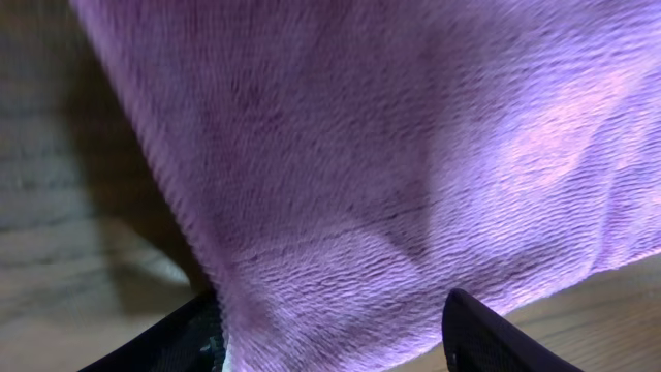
Q1. Am I, at my fingertips, closer than 10 centimetres to the lavender cloth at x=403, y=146?
A1. Yep.

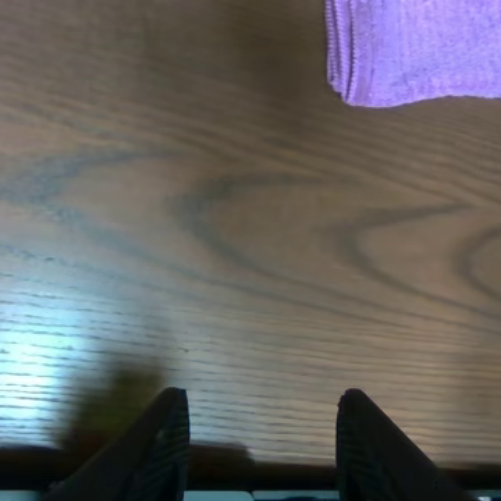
Q2. Am I, at my fingertips, closer than 40 centimetres to the lavender cloth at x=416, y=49?
A2. Yep.

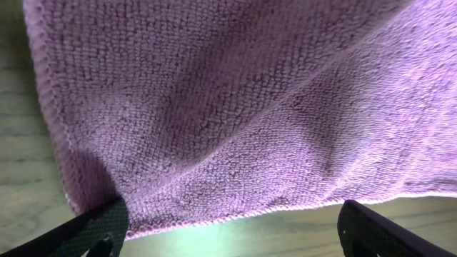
Q3. Am I, at my fingertips, closer than 2 centimetres to the lavender cloth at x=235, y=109?
A3. Nope.

